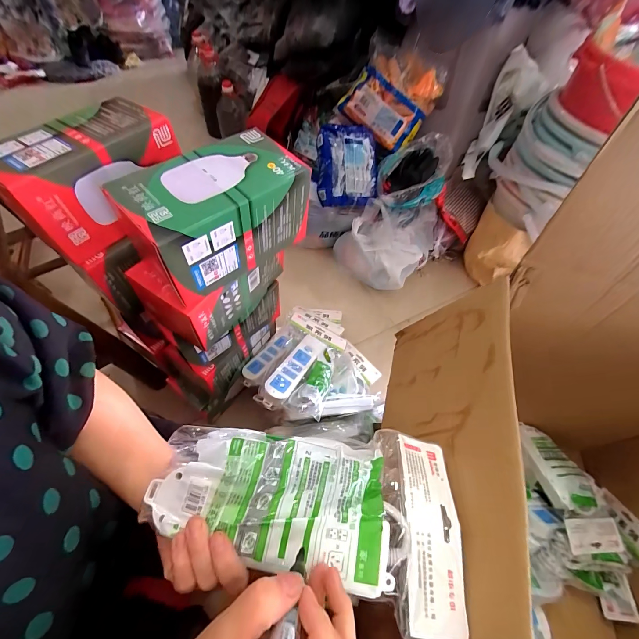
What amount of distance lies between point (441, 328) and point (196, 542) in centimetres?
39.5

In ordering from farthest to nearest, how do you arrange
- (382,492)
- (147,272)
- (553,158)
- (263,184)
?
(553,158)
(147,272)
(263,184)
(382,492)

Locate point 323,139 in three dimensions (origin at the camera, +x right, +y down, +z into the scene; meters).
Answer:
(0.012, -0.532, 0.905)

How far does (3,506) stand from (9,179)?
34.6cm

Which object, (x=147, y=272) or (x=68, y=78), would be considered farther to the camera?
(x=68, y=78)

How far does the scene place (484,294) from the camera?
1.385ft

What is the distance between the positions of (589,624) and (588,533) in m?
0.182

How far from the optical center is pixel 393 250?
965 mm

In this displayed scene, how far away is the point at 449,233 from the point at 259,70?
3.424ft

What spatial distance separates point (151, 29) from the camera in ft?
5.718

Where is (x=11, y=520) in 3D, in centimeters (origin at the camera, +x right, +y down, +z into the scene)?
(-19.0, 12.4, 18.8)

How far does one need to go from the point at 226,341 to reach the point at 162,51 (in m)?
2.100

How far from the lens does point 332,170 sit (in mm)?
896

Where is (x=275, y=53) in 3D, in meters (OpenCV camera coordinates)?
(-0.163, -0.984, 1.129)

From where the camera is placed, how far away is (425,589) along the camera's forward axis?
0.817 feet

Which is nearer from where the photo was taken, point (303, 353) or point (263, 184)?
point (263, 184)

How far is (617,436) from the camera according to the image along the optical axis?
652 millimetres

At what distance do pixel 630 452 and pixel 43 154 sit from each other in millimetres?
1154

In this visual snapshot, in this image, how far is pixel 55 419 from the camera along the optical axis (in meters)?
0.272

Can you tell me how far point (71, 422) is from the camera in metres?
0.281

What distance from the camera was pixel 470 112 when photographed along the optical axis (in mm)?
974

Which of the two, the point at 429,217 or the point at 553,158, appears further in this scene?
the point at 429,217

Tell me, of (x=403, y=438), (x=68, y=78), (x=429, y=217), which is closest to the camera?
(x=403, y=438)
